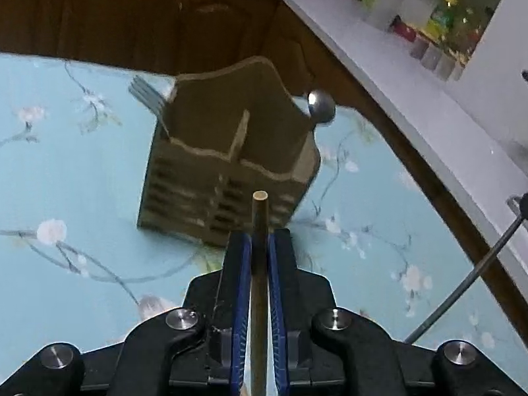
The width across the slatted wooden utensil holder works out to 15cm.
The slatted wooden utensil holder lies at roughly 37cm from the camera.
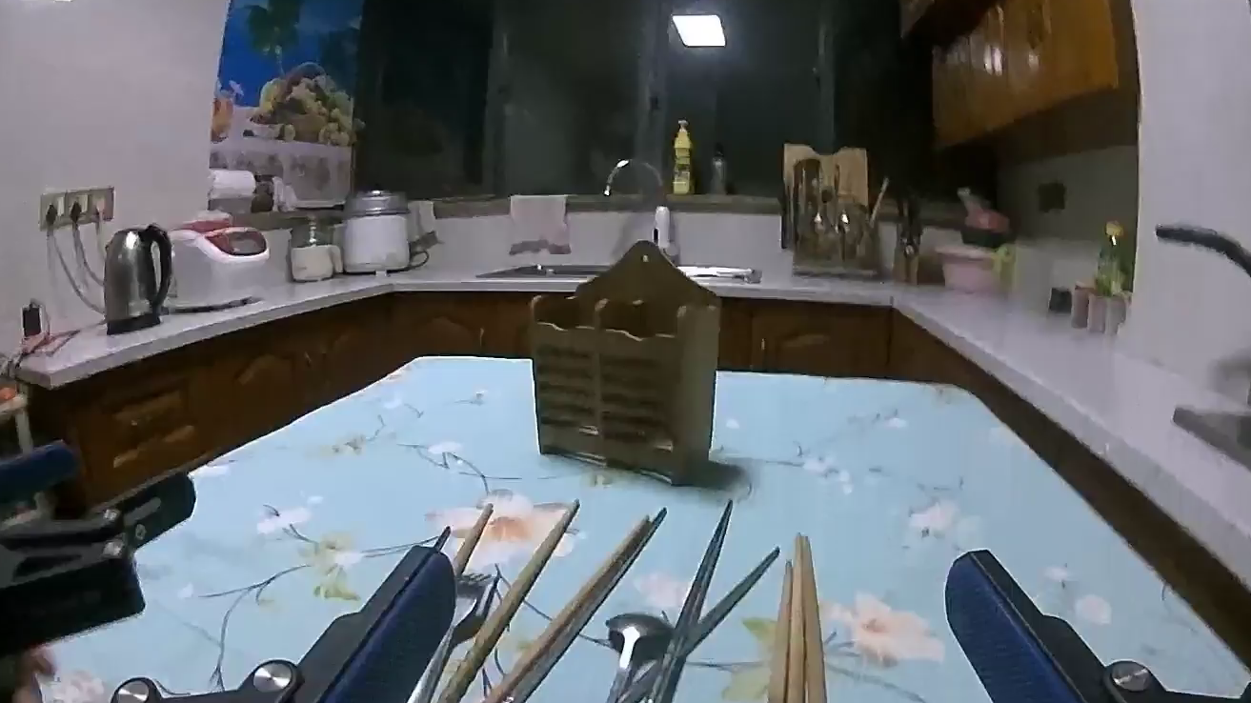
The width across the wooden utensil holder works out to 16cm.
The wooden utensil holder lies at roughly 45cm from the camera.
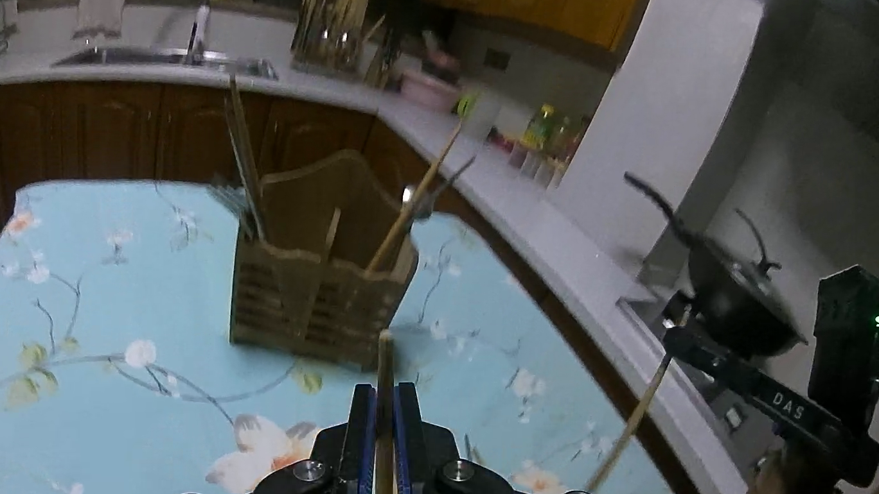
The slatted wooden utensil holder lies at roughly 33cm from the camera.
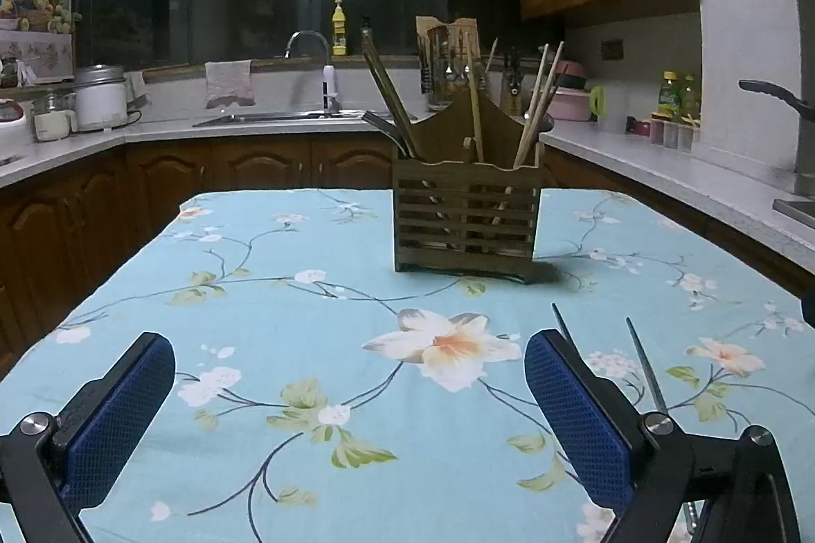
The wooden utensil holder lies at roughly 40cm from the camera.
